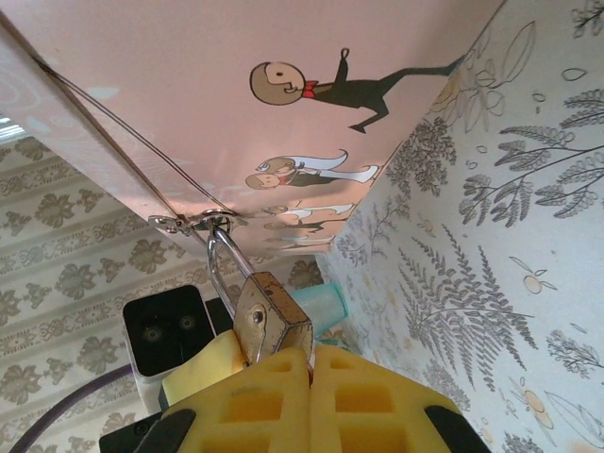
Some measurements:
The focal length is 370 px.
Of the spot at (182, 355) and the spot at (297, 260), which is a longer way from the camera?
The spot at (297, 260)
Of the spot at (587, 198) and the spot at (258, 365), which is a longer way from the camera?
The spot at (587, 198)
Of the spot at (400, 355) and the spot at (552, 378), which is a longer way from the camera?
The spot at (400, 355)
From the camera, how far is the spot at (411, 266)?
Approximately 25.8 centimeters
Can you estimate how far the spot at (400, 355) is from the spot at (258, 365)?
Approximately 30.9 centimeters
